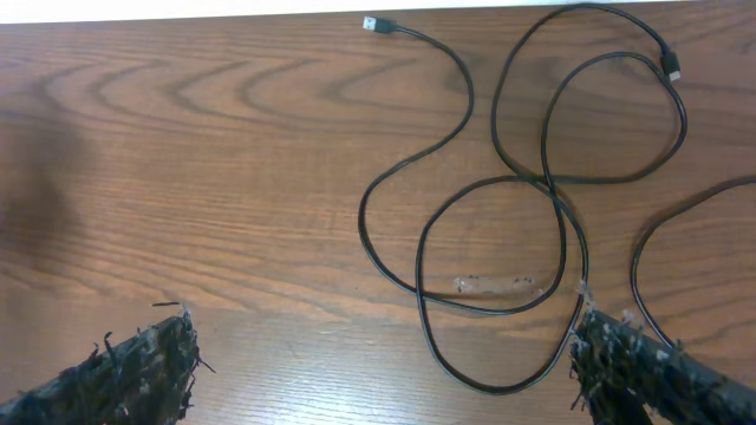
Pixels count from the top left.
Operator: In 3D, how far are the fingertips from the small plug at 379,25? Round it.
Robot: 41cm
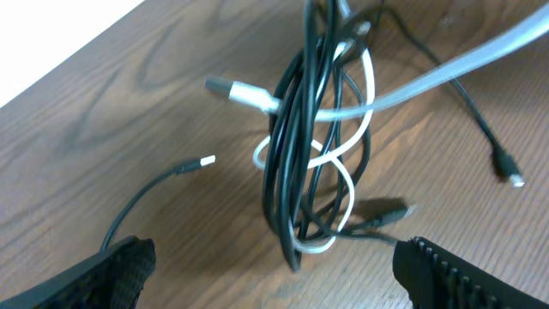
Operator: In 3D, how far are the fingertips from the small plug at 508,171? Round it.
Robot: 23cm
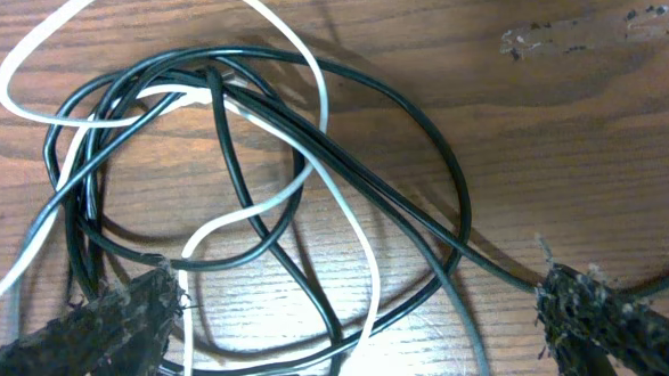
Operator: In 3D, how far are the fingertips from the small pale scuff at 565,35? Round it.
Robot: 16cm
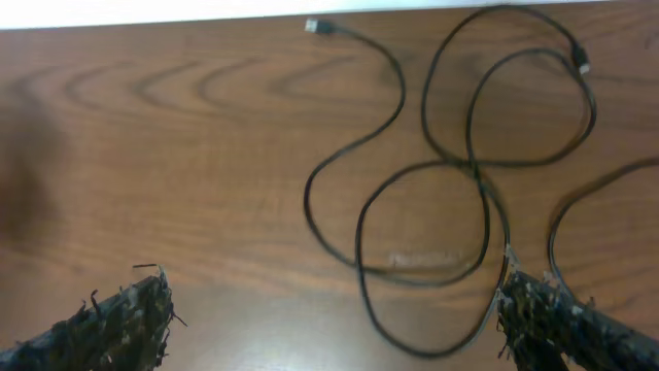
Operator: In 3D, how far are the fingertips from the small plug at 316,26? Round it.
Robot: 39cm
